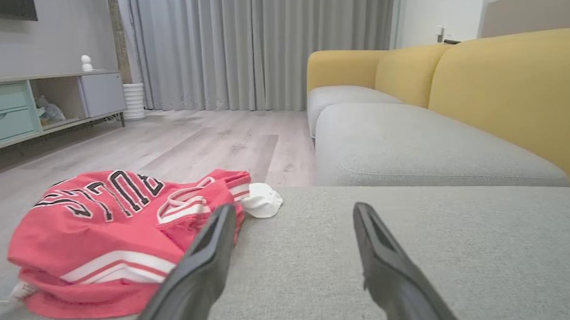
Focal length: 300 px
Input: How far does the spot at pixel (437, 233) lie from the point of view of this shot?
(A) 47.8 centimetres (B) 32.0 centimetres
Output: (B)
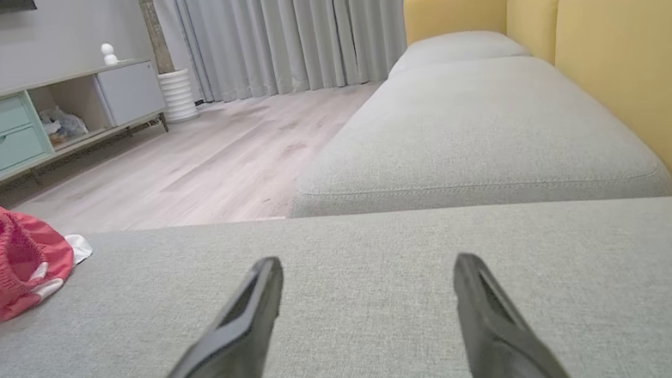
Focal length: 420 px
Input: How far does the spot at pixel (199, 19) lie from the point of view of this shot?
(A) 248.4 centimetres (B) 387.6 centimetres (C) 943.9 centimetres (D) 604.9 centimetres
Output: (B)
